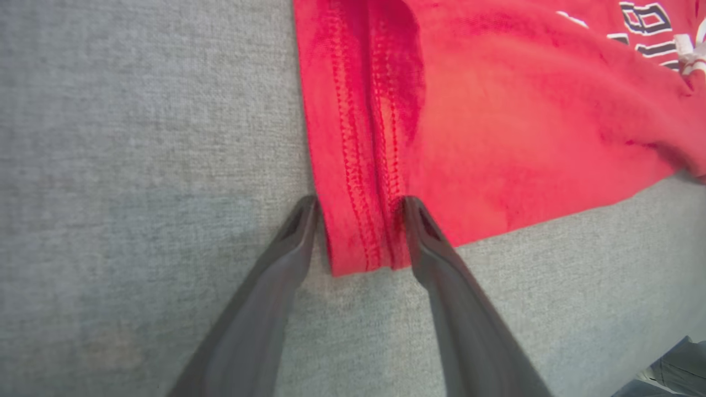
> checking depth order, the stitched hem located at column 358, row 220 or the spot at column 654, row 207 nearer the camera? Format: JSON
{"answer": "stitched hem located at column 358, row 220"}
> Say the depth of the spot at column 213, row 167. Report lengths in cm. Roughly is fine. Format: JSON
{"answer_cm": 8}
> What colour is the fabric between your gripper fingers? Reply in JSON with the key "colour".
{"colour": "red"}
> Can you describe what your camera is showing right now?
My two dark gripper fingers are at the edge of a piece of stitched fabric, which looks like a garment, lying on a cloth-like surface.
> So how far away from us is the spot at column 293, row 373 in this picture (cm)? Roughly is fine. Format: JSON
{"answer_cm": 9}
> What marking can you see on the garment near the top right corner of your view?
There is a white printed design with outlined shapes and stripes.
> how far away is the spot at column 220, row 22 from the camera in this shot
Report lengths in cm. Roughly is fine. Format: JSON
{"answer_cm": 8}
